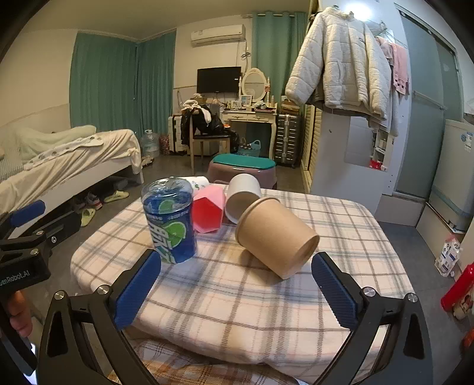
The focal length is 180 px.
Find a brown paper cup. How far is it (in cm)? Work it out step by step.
Pixel: (269, 230)
Edge pixels: (257, 258), (293, 214)
Size in pixels = √((293 − 257)² + (258 − 214)²) = 57 px
True size ≈ 7.3 cm
Depth = focal length × true size / size in pixels = 180 × 7.3 / 57 = 23.1 cm
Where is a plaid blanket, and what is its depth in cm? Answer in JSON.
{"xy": [221, 305], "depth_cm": 18.7}
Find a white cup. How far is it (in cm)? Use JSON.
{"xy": [244, 190], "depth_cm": 31.0}
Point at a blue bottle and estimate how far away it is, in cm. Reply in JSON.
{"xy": [166, 199], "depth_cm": 20.6}
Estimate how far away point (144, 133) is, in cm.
254.1
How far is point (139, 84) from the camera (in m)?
2.79
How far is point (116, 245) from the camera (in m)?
0.26
